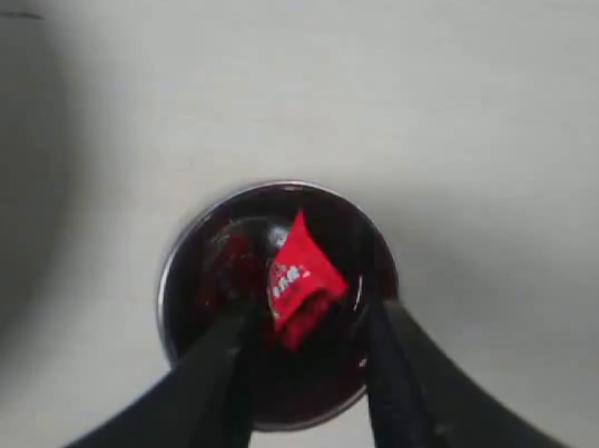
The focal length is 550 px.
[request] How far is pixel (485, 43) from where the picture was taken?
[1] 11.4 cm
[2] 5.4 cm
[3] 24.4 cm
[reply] 3
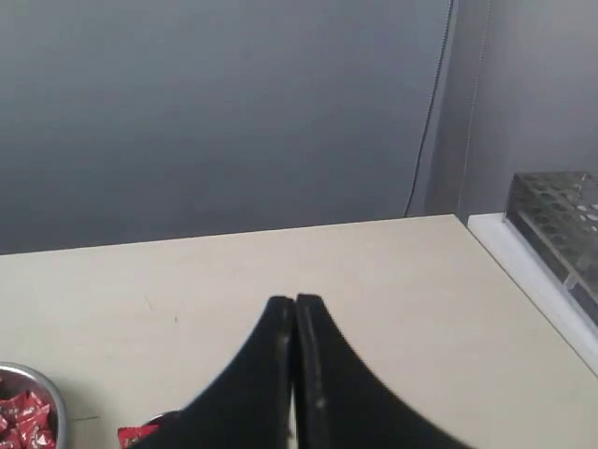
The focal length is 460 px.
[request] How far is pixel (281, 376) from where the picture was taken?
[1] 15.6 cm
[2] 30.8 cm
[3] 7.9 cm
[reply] 3
